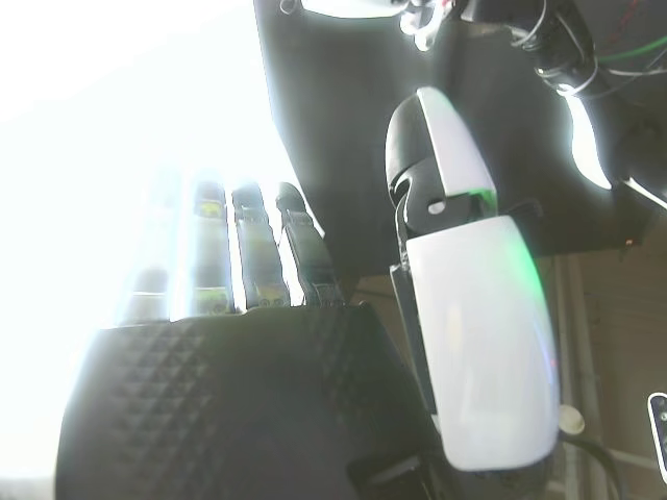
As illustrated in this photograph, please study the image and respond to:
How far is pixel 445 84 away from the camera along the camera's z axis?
0.746 meters

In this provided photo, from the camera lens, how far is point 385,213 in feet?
3.155

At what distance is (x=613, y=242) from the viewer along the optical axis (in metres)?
1.004

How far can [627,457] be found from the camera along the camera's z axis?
1.544m
